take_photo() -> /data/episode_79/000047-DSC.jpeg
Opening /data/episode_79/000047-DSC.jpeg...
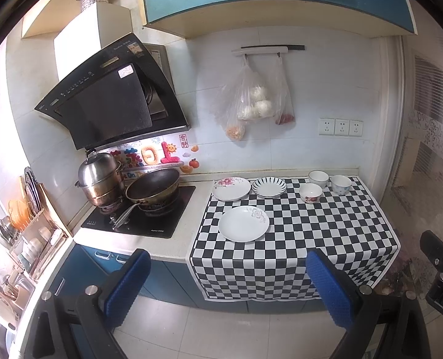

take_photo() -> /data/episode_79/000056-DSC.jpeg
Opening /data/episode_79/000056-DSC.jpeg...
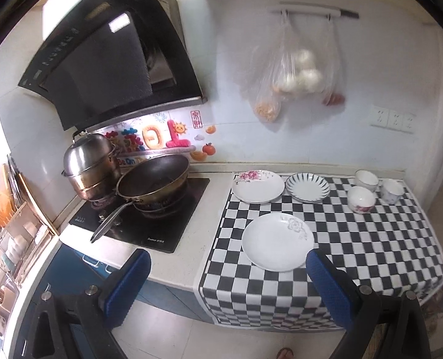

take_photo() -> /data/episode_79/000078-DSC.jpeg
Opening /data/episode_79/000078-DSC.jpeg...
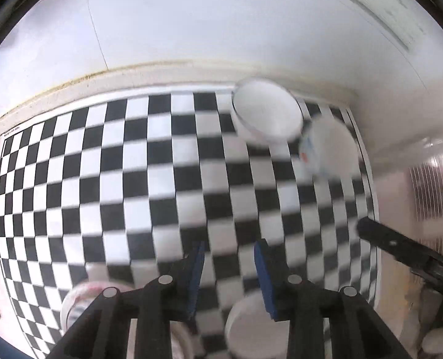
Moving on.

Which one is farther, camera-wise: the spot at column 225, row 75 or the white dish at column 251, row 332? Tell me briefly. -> The spot at column 225, row 75, I'd say.
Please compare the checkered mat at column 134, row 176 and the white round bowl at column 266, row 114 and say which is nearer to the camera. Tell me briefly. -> I'd say the checkered mat.
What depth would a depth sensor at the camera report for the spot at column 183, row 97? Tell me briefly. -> It's about 0.298m away.
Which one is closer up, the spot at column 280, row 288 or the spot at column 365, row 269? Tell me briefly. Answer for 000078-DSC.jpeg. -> Looks like the spot at column 280, row 288.
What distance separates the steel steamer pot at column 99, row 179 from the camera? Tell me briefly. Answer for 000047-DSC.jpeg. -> 0.919m, roughly.
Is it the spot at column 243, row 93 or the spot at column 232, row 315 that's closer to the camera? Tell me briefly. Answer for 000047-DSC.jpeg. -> Going with the spot at column 243, row 93.
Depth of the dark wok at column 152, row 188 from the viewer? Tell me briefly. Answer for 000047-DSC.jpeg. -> The depth is 1.031m.
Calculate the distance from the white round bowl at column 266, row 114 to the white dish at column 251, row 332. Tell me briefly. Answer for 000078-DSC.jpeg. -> 0.366m
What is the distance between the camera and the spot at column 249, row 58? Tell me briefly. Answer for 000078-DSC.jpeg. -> 0.287m or so.
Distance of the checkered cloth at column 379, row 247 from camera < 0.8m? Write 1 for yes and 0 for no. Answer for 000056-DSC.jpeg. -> 1
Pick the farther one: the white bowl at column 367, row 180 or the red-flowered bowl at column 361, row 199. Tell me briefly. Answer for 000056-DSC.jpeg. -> It's the white bowl.
